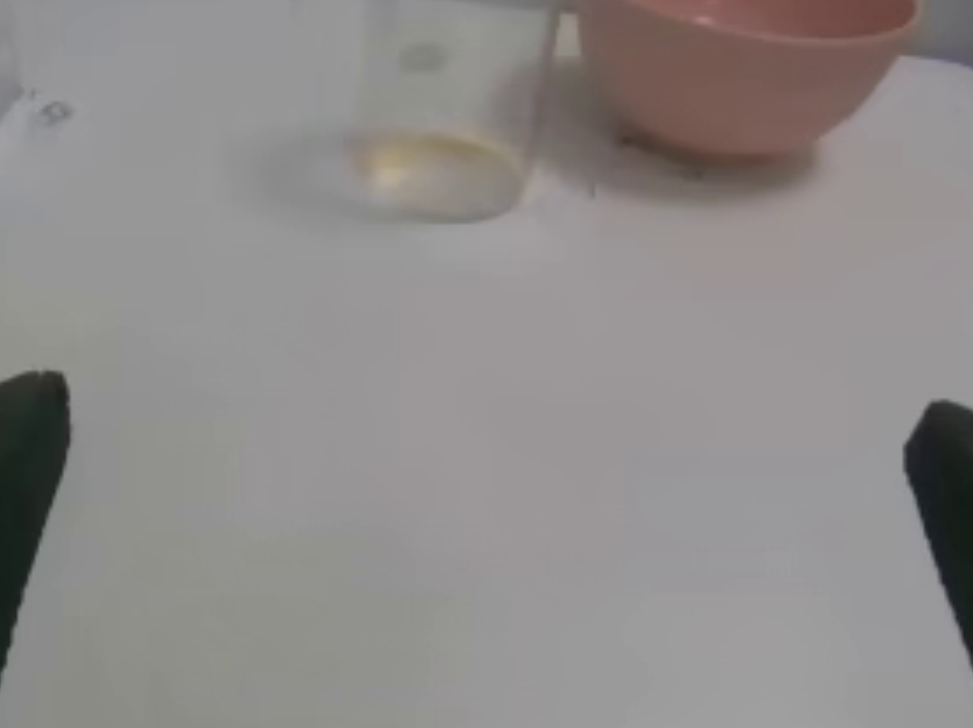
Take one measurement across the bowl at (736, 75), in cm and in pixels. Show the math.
Real span ≈ 12.9 cm
Edges: (582, 40), (908, 40)
Span in the image = 908 − 582 = 326 px
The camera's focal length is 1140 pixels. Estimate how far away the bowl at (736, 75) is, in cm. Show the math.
Distance from the camera = focal length × real span ÷ span in the image = 1140 × 12.9 ÷ 326 = 45.1 cm
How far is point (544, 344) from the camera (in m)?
0.401
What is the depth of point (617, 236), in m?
0.459
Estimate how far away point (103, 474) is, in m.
0.337
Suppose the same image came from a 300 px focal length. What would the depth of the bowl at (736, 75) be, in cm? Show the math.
Distance from the camera = focal length × real span ÷ span in the image = 300 × 12.9 ÷ 326 = 11.9 cm
